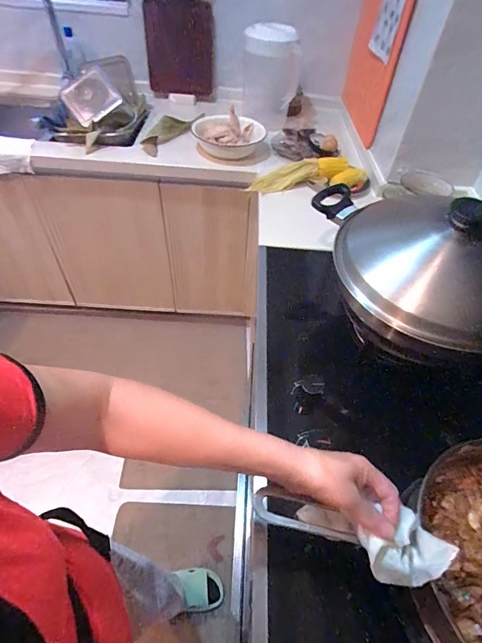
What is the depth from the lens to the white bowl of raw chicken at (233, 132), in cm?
117.7
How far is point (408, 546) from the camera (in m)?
0.33
